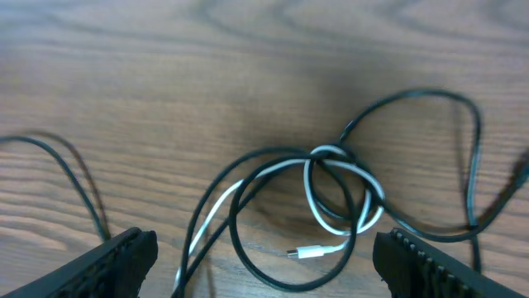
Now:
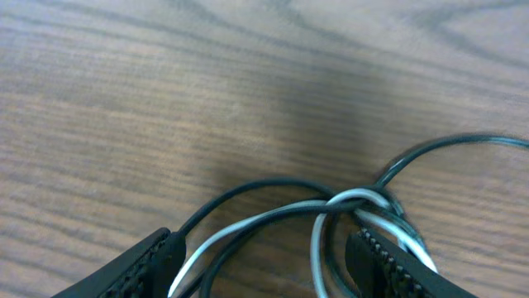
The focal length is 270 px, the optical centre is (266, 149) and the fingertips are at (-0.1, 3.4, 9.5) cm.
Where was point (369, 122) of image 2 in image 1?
[344, 90]
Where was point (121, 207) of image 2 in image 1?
[184, 161]
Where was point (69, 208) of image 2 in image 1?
[152, 165]
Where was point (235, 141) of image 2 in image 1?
[251, 113]
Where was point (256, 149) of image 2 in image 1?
[266, 116]
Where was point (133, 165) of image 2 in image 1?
[187, 135]
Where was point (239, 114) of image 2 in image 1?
[253, 95]
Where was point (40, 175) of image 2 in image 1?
[131, 147]
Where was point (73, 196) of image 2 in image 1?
[153, 158]
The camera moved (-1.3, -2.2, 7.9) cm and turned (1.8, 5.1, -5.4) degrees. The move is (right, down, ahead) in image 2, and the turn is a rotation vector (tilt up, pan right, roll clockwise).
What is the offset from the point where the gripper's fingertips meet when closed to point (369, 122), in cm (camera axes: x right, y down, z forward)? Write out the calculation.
In image 1: (344, 90)
Lens distortion: small
Corrected for the turn = (344, 90) rotated by (-1.8, -5.1, 5.4) degrees = (323, 106)
Disparity in x = 323 − 369 = -46 px
Pixels from centre = 323 − 266 = 57 px
Depth = (focal length × move right − pixels from centre × move ahead) / disparity = (270 × (-1.3) − 57 × 7.9) / (-46) = (-351 − 450.3) / (-46) = -801.3 / (-46) = 17.4 cm
Right of the camera = (x − centre x) × depth / focal length = (369 − 266) × 17.4 / 270 = 6.6 cm
Down from the camera = (y − centre y) × depth / focal length = (122 − 149) × 17.4 / 270 = -1.7 cm
From the fingertips = (right, down, depth) − fingertips = (6.6, -1.7, 17.4) − (-0.1, 3.4, 9.5) = (6.7, -5.1, 7.9) cm
Would closing now pinch that exact spot? no
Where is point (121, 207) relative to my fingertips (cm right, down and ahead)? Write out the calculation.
In image 1: (184, 161)
Lens distortion: small
Corrected for the turn = (184, 161) rotated by (-1.8, -5.1, 5.4) degrees = (156, 161)
Disparity in y = 161 − 207 = -46 px
Pixels from centre = 161 − 149 = 12 px
Depth = (focal length × move down − pixels from centre × move ahead) / disparity = (270 × (-2.2) − 12 × 7.9) / (-46) = (-594 − 94.8) / (-46) = -688.8 / (-46) = 15.0 cm
Right of the camera = (x − centre x) × depth / focal length = (121 − 266) × 15.0 / 270 = -8.1 cm
Down from the camera = (y − centre y) × depth / focal length = (207 − 149) × 15.0 / 270 = 3.2 cm
From the fingertips = (right, down, depth) − fingertips = (-8.1, 3.2, 15.0) − (-0.1, 3.4, 9.5) = (-8.0, -0.2, 5.5) cm
Would closing now pinch that exact spot? no
